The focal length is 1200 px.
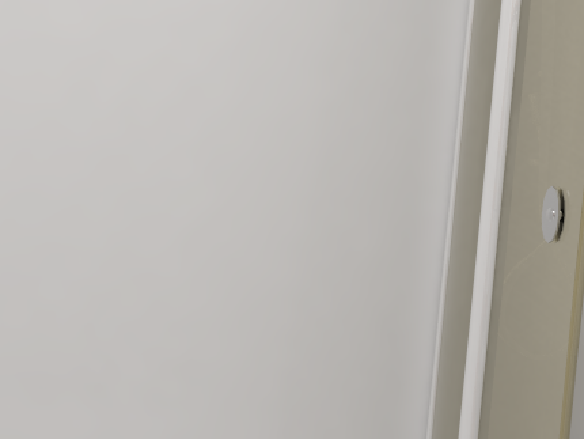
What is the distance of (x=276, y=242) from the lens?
9.19 ft

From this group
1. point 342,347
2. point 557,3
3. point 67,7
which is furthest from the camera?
point 342,347

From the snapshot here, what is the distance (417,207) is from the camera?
287cm

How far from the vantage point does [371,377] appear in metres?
2.87

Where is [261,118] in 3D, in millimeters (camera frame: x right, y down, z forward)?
(-71, -232, 2774)

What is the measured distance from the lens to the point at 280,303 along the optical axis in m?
2.81

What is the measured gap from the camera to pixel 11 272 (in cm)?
268

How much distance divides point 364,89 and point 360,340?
587mm

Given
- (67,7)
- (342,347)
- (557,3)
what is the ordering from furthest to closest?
1. (342,347)
2. (67,7)
3. (557,3)

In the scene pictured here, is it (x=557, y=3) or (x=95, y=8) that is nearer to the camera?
(x=557, y=3)

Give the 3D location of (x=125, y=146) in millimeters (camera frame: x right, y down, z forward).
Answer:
(-378, -166, 2713)

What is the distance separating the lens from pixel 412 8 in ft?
9.29

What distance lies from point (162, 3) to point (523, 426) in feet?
3.92

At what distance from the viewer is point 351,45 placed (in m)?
2.81

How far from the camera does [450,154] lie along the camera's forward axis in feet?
9.43

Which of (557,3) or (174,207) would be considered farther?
(174,207)

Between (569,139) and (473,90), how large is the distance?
0.40m

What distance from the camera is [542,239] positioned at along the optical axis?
2.40 m

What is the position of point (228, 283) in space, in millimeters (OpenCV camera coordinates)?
(-147, 146, 2785)

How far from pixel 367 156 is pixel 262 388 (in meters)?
0.59

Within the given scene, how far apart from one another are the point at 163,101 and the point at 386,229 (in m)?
0.60

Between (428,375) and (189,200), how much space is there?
704 mm
